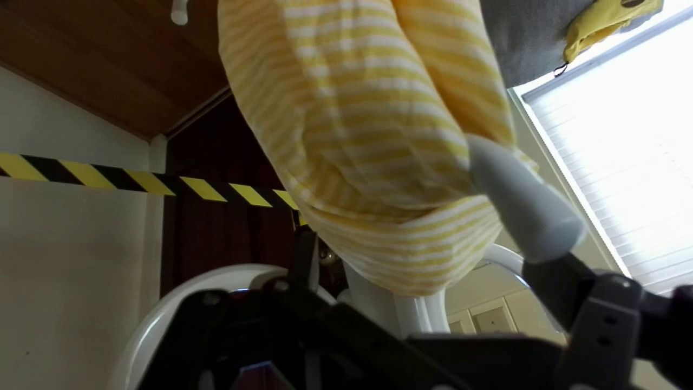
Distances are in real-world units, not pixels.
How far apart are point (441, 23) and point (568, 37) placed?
2.860 feet

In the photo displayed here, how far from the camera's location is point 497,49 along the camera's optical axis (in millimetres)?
881

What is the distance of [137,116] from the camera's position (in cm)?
169.9

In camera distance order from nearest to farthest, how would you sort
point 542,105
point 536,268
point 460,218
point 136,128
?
point 536,268 → point 460,218 → point 542,105 → point 136,128

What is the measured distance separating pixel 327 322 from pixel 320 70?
0.328 feet

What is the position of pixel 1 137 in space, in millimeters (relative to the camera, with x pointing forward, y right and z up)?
(1311, -1147, 199)

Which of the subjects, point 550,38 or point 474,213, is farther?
point 550,38

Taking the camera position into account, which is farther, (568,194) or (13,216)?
(13,216)

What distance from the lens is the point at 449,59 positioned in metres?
0.151

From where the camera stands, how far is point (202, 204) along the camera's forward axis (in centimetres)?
154.3

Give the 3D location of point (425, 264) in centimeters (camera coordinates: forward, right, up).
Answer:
(18.9, 3.6, -3.2)

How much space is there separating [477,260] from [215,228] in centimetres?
135.5

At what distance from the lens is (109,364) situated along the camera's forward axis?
4.253ft

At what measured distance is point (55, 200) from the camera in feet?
4.509

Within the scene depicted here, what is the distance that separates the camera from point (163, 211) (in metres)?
1.665

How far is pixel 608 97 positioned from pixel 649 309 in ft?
3.342

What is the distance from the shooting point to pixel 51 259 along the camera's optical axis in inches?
50.68
